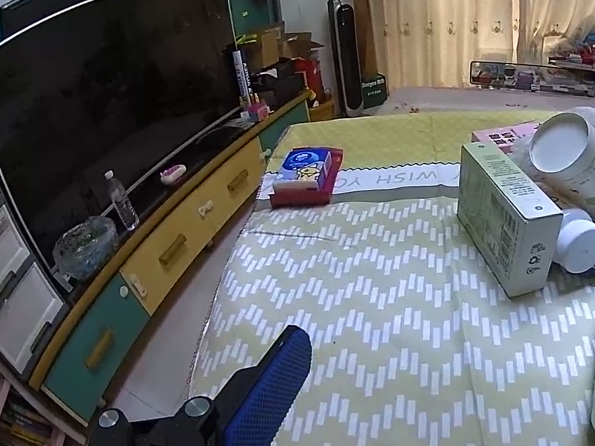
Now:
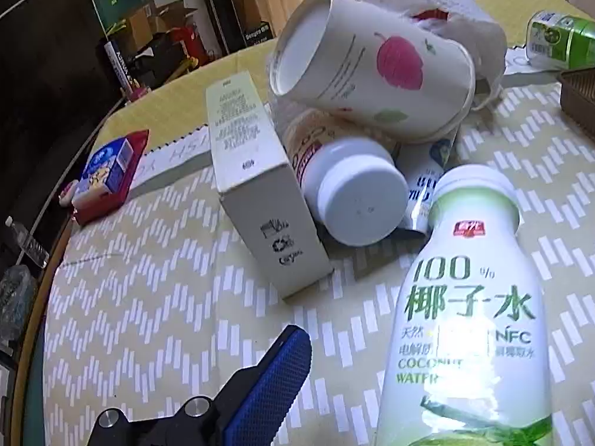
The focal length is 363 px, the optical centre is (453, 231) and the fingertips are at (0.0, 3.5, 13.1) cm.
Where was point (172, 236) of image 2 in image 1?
[400, 240]
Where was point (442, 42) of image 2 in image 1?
out of view
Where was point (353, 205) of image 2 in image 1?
[580, 247]
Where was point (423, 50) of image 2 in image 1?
out of view
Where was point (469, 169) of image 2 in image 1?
out of view
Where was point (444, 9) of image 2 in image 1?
out of view
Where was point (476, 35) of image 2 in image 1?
out of view
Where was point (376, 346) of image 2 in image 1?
[575, 332]
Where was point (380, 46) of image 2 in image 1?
out of view
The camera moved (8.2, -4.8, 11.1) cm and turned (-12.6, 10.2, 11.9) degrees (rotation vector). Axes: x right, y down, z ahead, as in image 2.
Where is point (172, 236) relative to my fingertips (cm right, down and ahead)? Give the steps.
Match in image 1: (400, 240)
Lens distortion: too large to triangulate
Depth: about 19.0 cm
Right of the camera: about -18.9 cm
Down from the camera: about 0.3 cm
Offset = (right, down, depth) - fingertips = (-18.9, 0.3, 19.0) - (0.0, 3.5, 13.1) = (-18.9, -3.2, 5.9) cm
Between the fingers? no
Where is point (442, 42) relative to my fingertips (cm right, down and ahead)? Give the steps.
Match in image 1: out of view, so can't triangulate
Depth: about 16.7 cm
Right of the camera: about -0.5 cm
Down from the camera: about -9.7 cm
Offset = (right, down, depth) - fingertips = (-0.5, -9.7, 16.7) - (0.0, 3.5, 13.1) = (-0.5, -13.2, 3.6) cm
Between the fingers? no
